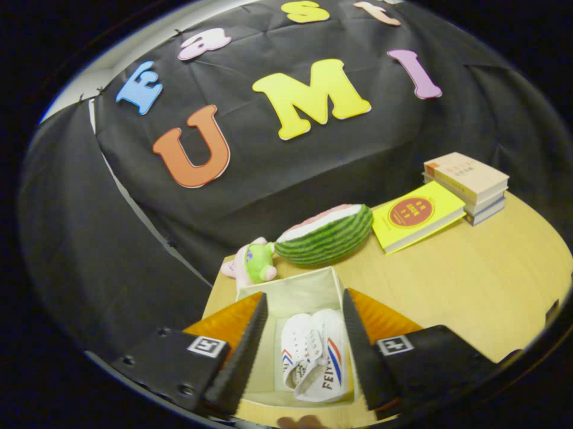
- watermelon toy position in the image: 325,235
- the point at 208,183 vs the point at 324,118 farther: point at 208,183
- the yellow book z distance from camera (mm): 444
- the point at 206,128 camera distance (mm): 603
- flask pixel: Flask not found
- storage box (x, y): 288,292
- deeper of the small plush toy and the point at 423,155: point at 423,155
